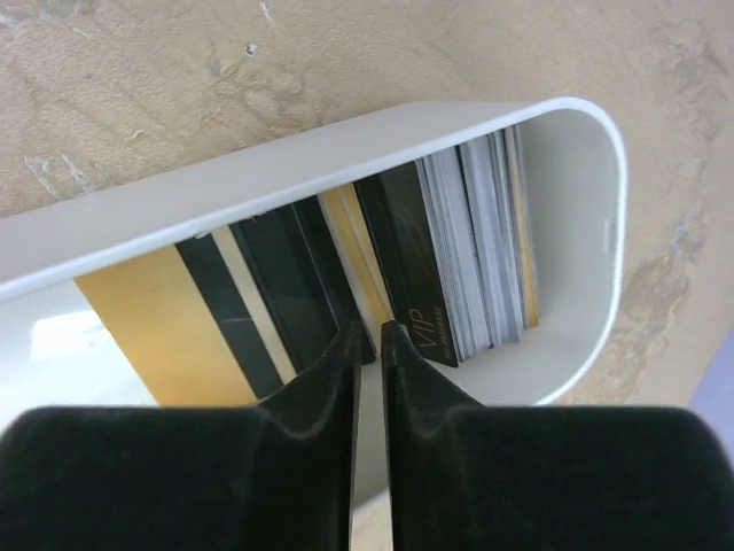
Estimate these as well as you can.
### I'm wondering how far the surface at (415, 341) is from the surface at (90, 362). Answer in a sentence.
distance from the surface at (90, 362) to the surface at (415, 341) is roughly 12.2 cm

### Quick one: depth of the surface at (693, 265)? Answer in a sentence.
Along the camera's viewing axis, the surface at (693, 265) is 33.4 cm out.

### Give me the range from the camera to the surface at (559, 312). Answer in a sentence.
In camera coordinates, the surface at (559, 312) has a depth of 17.8 cm.

